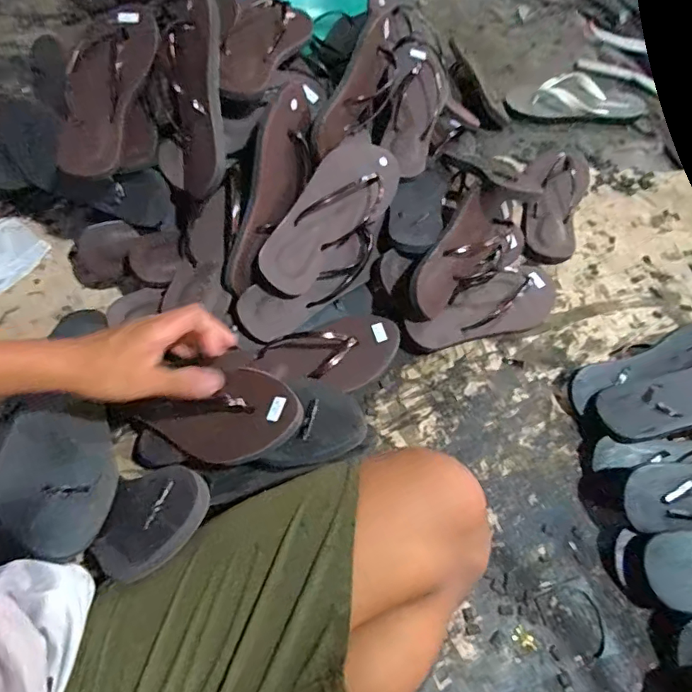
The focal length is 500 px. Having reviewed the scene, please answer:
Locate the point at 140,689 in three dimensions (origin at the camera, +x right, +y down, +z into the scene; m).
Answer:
(-0.135, 0.227, 0.330)

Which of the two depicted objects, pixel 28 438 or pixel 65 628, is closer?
pixel 65 628

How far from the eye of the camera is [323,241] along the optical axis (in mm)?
620

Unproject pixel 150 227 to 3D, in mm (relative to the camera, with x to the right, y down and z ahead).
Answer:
(-249, -151, 639)

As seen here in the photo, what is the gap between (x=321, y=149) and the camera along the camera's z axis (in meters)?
0.633

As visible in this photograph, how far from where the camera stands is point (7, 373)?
37.3cm

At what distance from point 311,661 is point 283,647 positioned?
0.020 meters

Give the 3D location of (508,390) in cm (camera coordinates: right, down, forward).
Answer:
(20.4, 5.6, 62.7)

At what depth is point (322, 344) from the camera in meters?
0.586

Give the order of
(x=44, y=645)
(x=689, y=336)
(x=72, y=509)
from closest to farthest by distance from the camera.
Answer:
(x=44, y=645) < (x=72, y=509) < (x=689, y=336)

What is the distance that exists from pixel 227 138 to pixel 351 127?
183 millimetres

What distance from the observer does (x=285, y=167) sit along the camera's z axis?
0.614 meters

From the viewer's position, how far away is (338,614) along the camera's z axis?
33.5 centimetres

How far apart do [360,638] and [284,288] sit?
1.258 feet

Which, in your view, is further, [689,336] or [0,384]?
[689,336]

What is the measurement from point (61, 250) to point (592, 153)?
884 mm

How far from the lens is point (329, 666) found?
0.330 m

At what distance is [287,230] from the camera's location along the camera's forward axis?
0.599 metres

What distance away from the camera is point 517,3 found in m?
1.171

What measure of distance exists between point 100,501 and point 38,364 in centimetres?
15.3

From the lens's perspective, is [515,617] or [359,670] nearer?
[359,670]

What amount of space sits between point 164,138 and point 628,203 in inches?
28.05

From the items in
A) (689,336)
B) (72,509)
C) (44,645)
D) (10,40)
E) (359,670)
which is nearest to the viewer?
(44,645)
